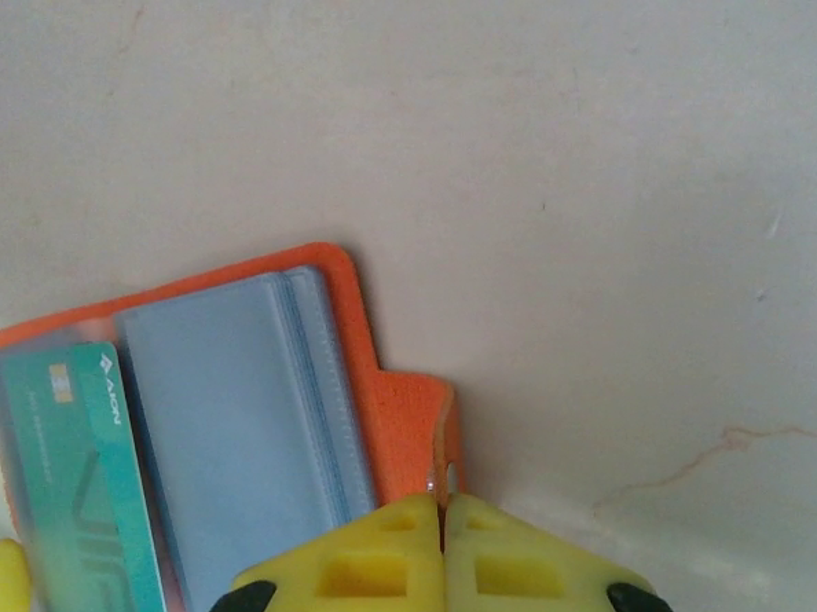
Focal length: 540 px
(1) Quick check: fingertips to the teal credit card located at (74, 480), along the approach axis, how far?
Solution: Around 46 mm.
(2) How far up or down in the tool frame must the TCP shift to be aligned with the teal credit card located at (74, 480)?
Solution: 34 mm down.
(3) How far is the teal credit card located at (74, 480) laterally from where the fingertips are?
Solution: 104 mm to the left.
